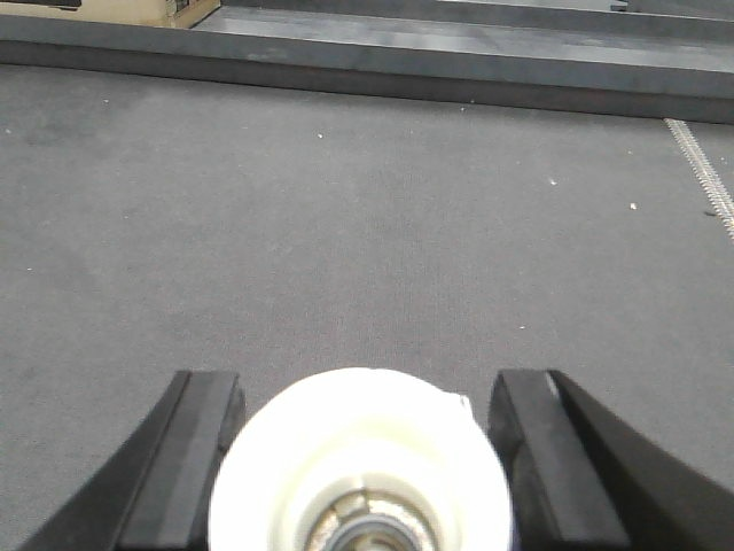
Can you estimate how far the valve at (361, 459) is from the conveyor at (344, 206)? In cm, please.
58.2
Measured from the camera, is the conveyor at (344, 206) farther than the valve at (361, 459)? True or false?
true
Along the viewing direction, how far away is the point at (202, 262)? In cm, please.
59.9
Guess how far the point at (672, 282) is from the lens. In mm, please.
605
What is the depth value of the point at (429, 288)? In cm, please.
58.2
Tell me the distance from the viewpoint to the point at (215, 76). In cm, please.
85.9
